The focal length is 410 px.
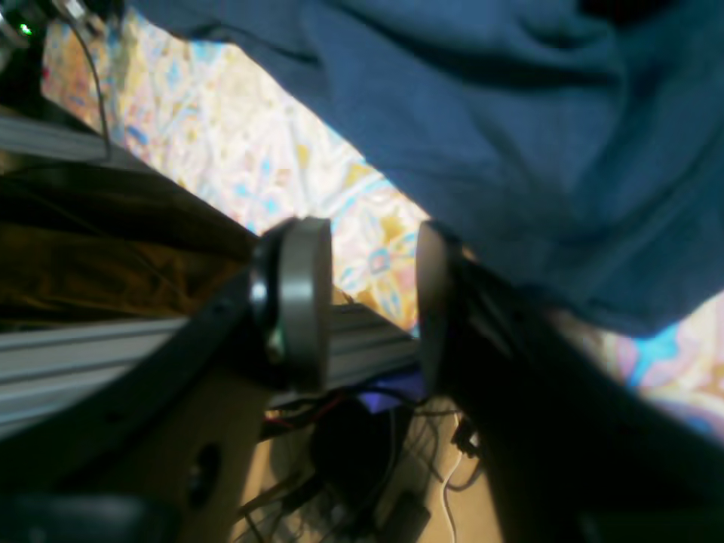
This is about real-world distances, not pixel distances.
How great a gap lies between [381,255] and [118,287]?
811 millimetres

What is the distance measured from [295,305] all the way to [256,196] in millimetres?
213

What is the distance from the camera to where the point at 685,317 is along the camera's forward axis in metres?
0.133

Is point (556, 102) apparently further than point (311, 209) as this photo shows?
No

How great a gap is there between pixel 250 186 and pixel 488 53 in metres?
0.179

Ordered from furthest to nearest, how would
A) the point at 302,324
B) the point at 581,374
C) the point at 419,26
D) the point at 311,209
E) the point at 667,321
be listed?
the point at 311,209 → the point at 419,26 → the point at 667,321 → the point at 302,324 → the point at 581,374

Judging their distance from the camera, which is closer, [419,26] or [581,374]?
[581,374]

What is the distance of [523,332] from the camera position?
2.87 inches

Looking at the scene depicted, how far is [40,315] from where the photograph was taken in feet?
2.415

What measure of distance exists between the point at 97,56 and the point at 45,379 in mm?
406

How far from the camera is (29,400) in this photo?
0.716 feet

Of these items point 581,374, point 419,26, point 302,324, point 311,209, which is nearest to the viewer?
point 581,374

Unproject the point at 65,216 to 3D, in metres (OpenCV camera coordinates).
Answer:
(-0.601, -0.111, 0.838)

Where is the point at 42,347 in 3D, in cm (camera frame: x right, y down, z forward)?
(-18.7, 4.4, 24.1)

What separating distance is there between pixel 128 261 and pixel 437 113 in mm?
870

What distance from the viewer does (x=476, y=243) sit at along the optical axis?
178mm

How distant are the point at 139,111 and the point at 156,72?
48 mm

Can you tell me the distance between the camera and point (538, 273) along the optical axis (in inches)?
6.33

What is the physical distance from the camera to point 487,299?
3.24 inches

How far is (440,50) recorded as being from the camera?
182 mm

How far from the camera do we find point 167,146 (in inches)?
14.62

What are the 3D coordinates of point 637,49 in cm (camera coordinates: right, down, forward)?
(9.4, -7.6, 13.9)
